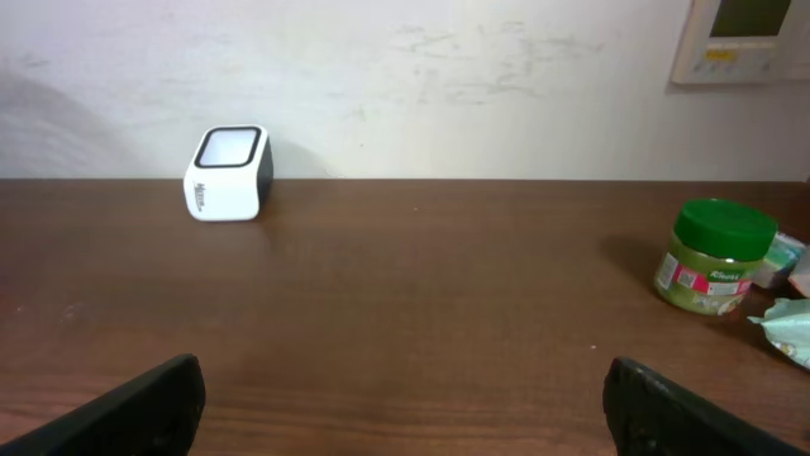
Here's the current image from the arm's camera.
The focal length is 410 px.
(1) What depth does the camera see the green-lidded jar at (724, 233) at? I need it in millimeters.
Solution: Its depth is about 317 millimeters.
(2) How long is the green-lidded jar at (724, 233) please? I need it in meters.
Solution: About 0.099 meters, I think.
